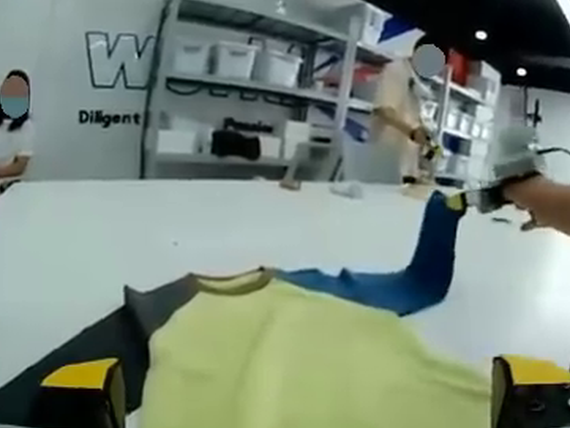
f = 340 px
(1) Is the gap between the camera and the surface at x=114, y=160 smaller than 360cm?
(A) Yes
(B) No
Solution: A
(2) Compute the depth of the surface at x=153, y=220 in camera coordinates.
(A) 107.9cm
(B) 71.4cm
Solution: B
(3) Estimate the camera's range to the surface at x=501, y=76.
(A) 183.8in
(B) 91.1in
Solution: A
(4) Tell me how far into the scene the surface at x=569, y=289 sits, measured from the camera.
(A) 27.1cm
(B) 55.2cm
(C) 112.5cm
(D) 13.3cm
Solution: B
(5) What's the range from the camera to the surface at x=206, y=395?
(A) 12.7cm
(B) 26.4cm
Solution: B
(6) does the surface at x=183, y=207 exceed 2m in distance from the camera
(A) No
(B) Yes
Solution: A
